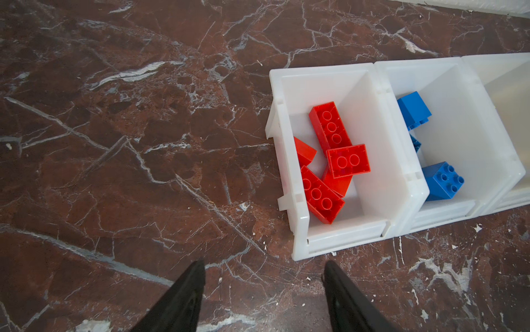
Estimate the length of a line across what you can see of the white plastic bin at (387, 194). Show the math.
Physical span ≈ 18.3 cm
Edges: (321, 67), (364, 243)
Span in the image = √((364 − 321)² + (243 − 67)²) = 181 px
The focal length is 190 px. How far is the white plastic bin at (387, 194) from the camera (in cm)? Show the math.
Distance from the camera = focal length × physical span ÷ span in the image = 190 × 18.3 ÷ 181 = 19.2 cm
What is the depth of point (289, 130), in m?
0.18
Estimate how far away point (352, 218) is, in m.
0.23
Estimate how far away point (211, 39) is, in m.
0.29
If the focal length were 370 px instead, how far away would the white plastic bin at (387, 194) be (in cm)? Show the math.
Distance from the camera = focal length × physical span ÷ span in the image = 370 × 18.3 ÷ 181 = 37.4 cm
